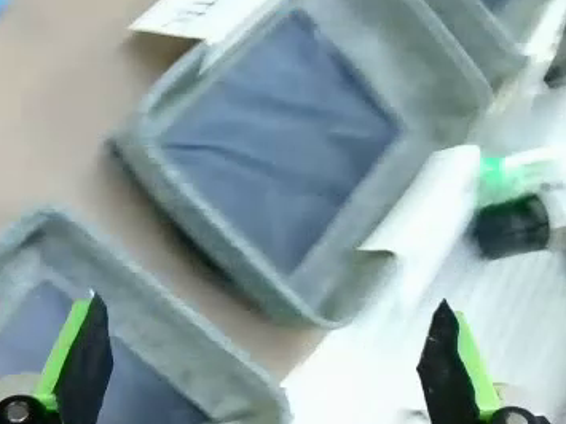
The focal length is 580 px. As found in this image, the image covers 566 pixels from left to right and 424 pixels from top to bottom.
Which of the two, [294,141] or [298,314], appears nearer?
[298,314]

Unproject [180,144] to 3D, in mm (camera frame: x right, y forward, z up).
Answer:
(-85, 475, 56)

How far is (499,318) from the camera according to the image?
2.654 feet

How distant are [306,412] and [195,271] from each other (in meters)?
0.28

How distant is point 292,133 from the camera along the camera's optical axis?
522 mm

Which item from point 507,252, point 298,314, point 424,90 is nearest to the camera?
point 298,314

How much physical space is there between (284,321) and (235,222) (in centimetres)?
9.6

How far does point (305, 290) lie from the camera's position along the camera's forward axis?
48.4cm

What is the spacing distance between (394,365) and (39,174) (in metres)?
0.49

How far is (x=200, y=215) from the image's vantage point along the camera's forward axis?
0.38 meters

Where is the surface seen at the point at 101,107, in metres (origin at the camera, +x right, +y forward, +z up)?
(-0.147, 0.450, 0.085)

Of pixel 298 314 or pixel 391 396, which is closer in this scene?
pixel 298 314

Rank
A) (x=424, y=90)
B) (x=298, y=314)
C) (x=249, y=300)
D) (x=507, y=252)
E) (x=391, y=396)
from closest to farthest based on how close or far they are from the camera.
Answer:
(x=298, y=314), (x=249, y=300), (x=424, y=90), (x=391, y=396), (x=507, y=252)

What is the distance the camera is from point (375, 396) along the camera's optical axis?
68.8 cm

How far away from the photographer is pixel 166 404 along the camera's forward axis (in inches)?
16.69

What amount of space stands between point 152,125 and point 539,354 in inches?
27.76

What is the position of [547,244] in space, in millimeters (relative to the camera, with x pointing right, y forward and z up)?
(369, 750, -49)

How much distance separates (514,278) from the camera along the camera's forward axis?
83.6 cm

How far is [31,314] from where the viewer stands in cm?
39.3

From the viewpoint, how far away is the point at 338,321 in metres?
0.42

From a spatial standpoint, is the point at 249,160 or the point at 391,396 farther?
the point at 391,396

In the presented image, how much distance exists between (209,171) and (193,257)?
74mm

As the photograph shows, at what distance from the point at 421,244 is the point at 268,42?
232 millimetres
